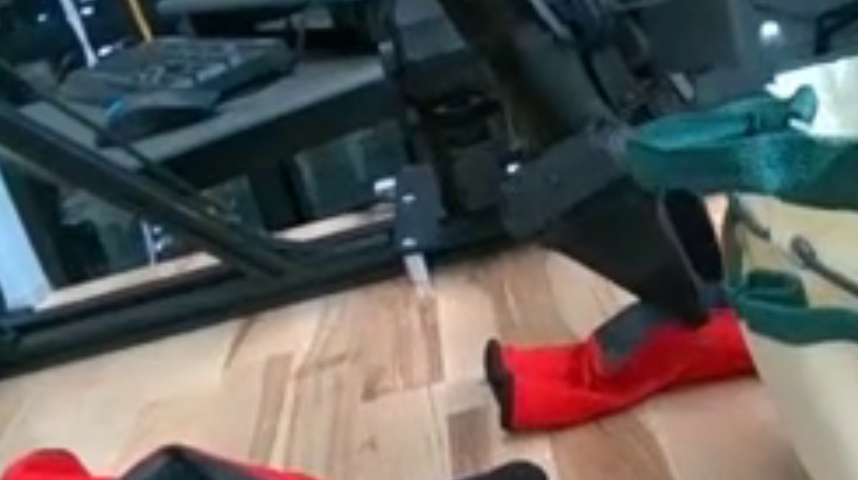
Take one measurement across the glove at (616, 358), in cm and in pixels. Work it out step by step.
True size ≈ 4.1 cm
Edge pixels: (607, 324), (629, 409)
Apparent size = √((629 − 607)² + (409 − 324)²) = 88 px
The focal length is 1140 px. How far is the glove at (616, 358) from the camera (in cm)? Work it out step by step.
Depth = focal length × true size / apparent size = 1140 × 4.1 / 88 = 53.1 cm
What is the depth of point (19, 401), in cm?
69.7
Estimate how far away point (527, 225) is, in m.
0.429
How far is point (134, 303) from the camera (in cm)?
76.9
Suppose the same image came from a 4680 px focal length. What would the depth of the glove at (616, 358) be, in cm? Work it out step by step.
Depth = focal length × true size / apparent size = 4680 × 4.1 / 88 = 218.0 cm
